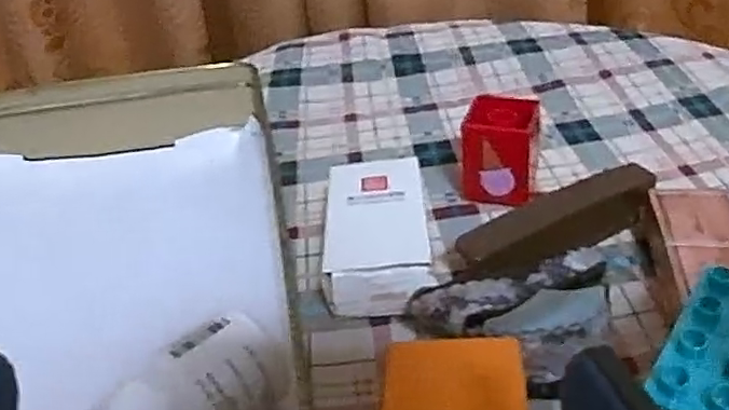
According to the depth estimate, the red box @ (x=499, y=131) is 11 inches from the camera.
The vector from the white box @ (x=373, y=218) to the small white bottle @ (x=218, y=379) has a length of 4 inches.
